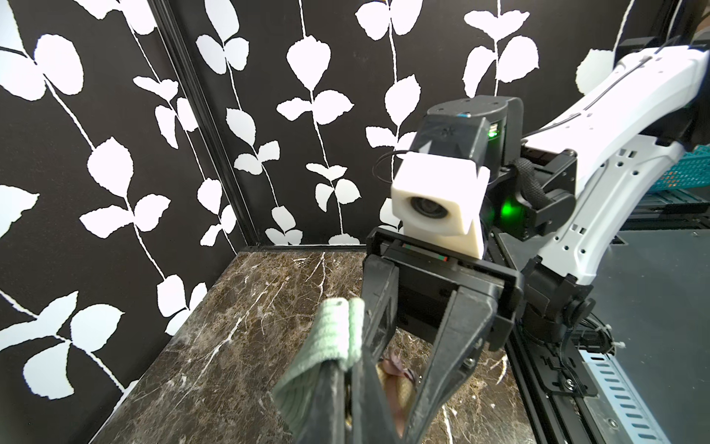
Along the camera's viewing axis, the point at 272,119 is six hundred seventy-nine millimetres out.
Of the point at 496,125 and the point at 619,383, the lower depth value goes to the point at 496,125.
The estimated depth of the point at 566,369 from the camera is three hundred ninety-six millimetres.
